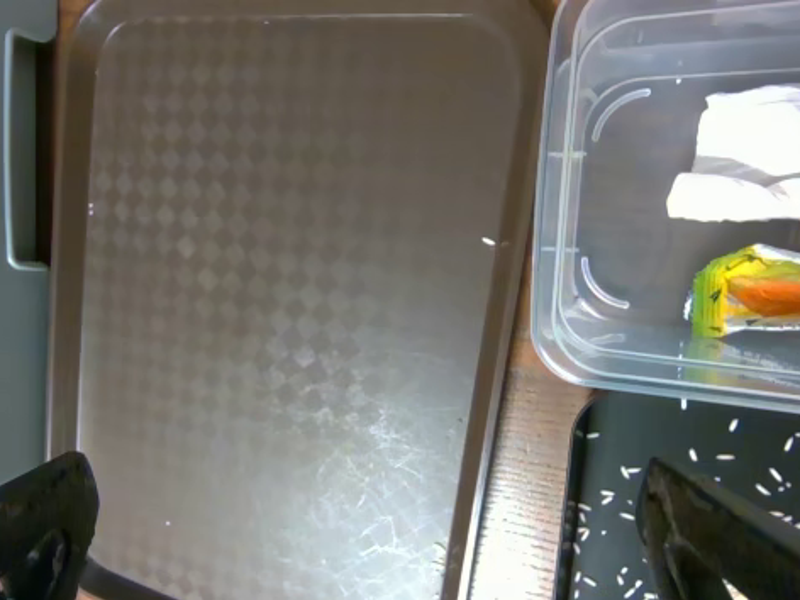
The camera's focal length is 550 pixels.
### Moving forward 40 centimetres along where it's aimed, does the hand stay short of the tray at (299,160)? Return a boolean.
False

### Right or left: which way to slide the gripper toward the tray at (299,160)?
Left.

